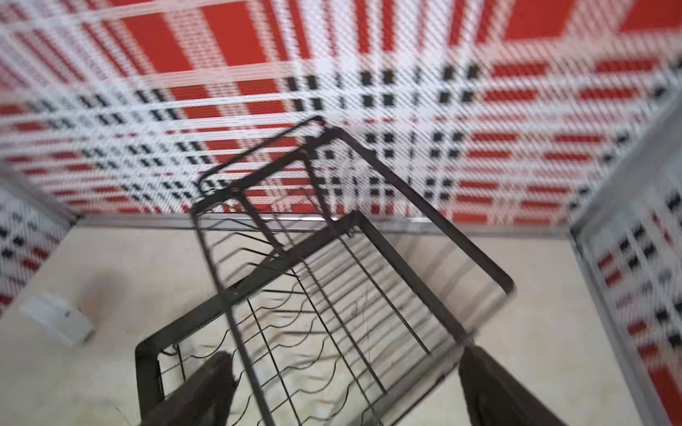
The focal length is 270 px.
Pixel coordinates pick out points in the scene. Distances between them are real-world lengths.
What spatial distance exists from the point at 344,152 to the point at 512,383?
1.489ft

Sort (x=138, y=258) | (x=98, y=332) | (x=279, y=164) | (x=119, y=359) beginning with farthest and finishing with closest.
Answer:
(x=138, y=258) → (x=98, y=332) → (x=119, y=359) → (x=279, y=164)

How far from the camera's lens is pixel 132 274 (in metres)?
0.58

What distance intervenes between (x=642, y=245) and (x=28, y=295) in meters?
1.15

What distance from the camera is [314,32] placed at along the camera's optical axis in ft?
1.13

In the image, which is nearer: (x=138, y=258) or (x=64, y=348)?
(x=64, y=348)

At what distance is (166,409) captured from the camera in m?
0.07

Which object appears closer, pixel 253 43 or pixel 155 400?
pixel 253 43

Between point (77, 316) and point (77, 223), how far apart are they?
14.97 inches

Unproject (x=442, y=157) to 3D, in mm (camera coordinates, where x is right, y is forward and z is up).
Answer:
(177, 467, 90)

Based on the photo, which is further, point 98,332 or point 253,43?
point 98,332

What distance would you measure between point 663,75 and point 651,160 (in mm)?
118

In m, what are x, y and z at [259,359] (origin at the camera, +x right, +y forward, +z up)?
(-0.131, 0.437, -0.221)

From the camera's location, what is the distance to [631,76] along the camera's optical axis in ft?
1.04

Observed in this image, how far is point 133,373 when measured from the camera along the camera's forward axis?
0.46 m

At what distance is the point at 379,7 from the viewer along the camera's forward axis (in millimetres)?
311

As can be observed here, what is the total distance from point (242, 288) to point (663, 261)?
0.66m

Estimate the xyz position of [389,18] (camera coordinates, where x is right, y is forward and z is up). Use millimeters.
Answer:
(58, 318, 212)

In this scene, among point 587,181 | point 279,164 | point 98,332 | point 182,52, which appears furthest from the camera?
point 98,332

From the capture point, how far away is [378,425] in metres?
0.36

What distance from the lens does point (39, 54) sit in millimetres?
417

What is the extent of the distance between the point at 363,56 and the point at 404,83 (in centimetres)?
6.7

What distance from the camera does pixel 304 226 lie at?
0.61 metres
